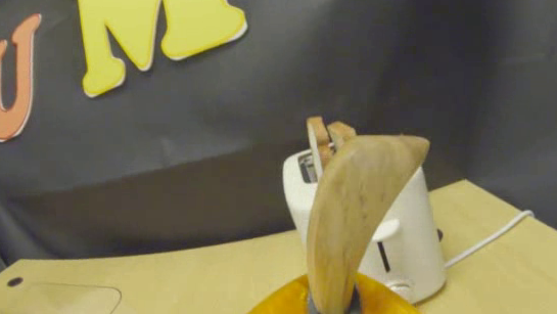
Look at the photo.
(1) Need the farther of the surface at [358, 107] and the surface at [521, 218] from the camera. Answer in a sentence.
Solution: Between the surface at [358, 107] and the surface at [521, 218], the object deeper in the scene is the surface at [358, 107].
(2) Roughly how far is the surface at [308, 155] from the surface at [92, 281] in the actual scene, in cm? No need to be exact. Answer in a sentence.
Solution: From the surface at [308, 155] to the surface at [92, 281] it is 52 cm.
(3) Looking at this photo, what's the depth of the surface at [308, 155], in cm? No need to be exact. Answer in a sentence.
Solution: The depth of the surface at [308, 155] is 44 cm.
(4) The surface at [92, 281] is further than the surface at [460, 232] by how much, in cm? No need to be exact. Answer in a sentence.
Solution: The surface at [92, 281] is more remote from the camera than the surface at [460, 232] by 17 cm.
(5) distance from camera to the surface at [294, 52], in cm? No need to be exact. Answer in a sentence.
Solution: Relative to the camera, the surface at [294, 52] sits at a depth of 45 cm.
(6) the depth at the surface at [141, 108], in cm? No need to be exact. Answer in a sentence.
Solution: From where the picture was taken, the surface at [141, 108] is about 54 cm away.
